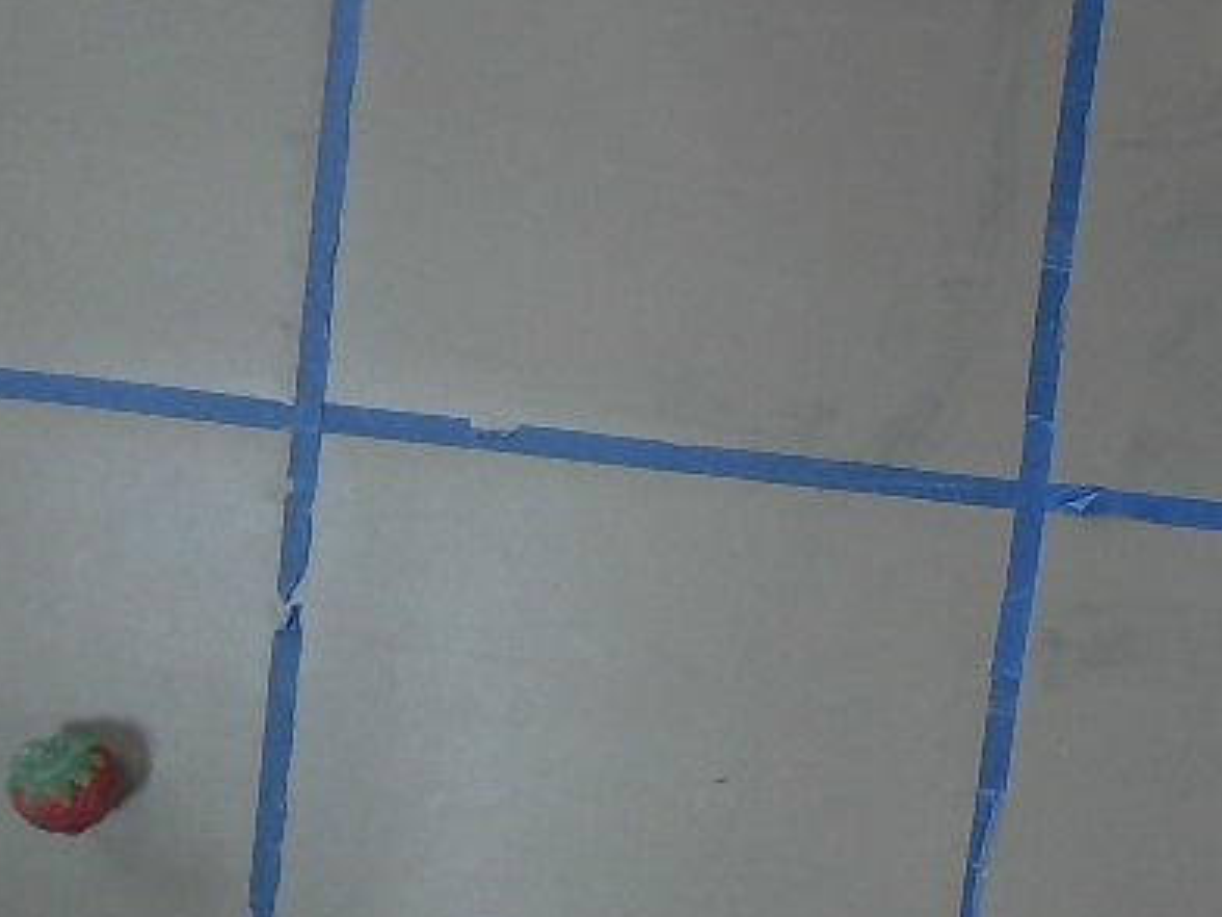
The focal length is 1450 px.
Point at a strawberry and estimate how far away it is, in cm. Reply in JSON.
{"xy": [63, 778], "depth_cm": 46.8}
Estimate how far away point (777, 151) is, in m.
0.476
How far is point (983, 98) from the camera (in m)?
0.474
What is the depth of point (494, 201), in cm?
47.8
